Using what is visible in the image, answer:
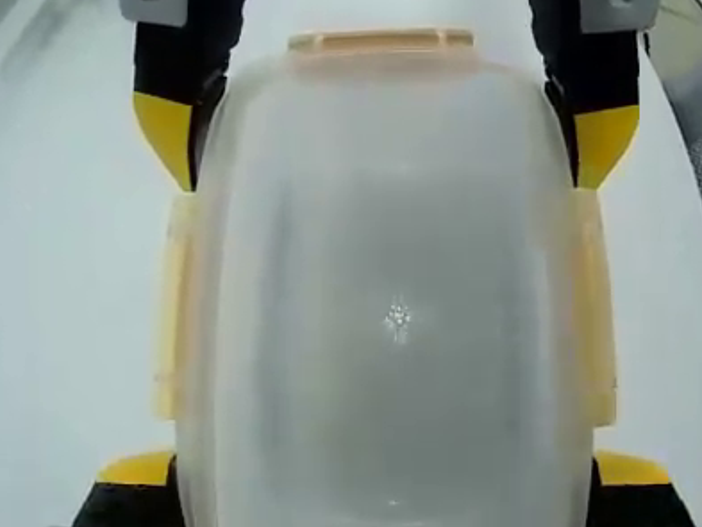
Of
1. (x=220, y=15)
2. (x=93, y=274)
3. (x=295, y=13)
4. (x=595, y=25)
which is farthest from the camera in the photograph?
(x=295, y=13)

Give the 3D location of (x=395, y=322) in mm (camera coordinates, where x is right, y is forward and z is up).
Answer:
(18, 151, -24)

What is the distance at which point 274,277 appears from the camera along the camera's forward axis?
0.157 metres

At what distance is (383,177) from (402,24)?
0.404ft

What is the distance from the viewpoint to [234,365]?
0.148m

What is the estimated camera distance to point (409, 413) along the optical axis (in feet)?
0.469

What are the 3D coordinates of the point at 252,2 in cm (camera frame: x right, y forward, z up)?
(-8.3, 23.7, 20.2)

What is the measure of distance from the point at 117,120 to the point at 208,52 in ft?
0.640

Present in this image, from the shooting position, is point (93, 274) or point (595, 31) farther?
point (93, 274)

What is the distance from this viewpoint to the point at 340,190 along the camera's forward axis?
0.165m

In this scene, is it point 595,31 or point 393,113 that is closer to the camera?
point 595,31

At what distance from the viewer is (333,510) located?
0.457ft

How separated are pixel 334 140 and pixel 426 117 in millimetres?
43

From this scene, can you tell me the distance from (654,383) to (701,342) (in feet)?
0.131

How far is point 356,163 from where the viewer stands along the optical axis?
166mm

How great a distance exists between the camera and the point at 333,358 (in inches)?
5.93

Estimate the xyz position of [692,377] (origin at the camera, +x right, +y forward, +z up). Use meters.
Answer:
(0.169, 0.125, -0.056)

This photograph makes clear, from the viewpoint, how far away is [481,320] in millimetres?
147

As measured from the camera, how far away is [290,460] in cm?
14.4

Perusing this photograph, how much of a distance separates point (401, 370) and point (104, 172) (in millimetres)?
225

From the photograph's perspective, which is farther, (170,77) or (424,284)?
(424,284)

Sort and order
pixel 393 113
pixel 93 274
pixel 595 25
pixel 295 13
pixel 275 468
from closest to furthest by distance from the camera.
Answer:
pixel 595 25 < pixel 275 468 < pixel 393 113 < pixel 93 274 < pixel 295 13
